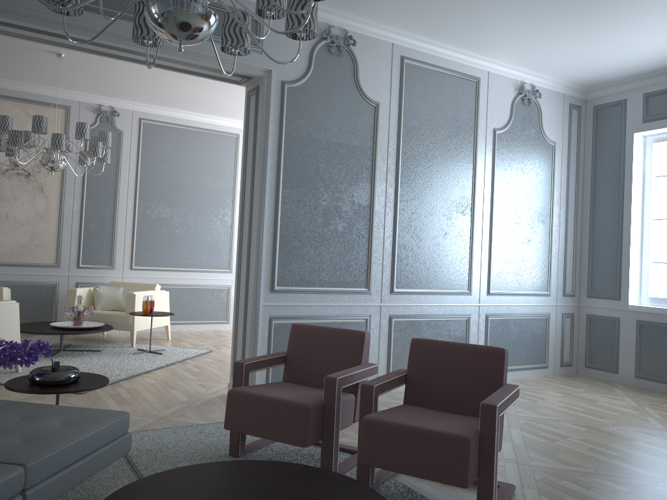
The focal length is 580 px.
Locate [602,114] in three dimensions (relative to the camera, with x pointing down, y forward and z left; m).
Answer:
(-1.19, 5.48, -2.56)

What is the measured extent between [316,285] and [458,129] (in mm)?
1825

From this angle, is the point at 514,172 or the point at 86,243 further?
the point at 86,243

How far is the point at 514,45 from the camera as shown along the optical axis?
4.58m

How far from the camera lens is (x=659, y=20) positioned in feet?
13.1

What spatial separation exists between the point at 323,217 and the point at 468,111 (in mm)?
1672

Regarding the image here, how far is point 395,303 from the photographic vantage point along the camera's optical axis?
443cm

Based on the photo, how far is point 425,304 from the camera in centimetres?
457

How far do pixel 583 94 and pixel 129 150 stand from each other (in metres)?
5.06

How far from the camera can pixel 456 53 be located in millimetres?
4728

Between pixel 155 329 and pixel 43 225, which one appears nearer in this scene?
pixel 43 225

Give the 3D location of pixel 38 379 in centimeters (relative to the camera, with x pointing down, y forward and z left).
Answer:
(58, 241, 123)

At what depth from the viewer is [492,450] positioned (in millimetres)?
2166

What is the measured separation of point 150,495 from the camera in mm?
1757

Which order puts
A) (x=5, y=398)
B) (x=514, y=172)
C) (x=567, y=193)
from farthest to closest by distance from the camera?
(x=567, y=193)
(x=514, y=172)
(x=5, y=398)

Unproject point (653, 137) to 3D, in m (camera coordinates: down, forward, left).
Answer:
(-0.93, 5.22, -2.89)

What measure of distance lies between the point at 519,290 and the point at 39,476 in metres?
4.29

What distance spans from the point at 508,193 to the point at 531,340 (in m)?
1.36

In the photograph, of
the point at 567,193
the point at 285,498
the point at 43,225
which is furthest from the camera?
the point at 43,225

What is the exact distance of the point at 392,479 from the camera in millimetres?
2583

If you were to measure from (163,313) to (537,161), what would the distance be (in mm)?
3787

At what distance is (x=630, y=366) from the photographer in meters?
5.10

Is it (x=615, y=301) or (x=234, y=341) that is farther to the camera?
(x=615, y=301)
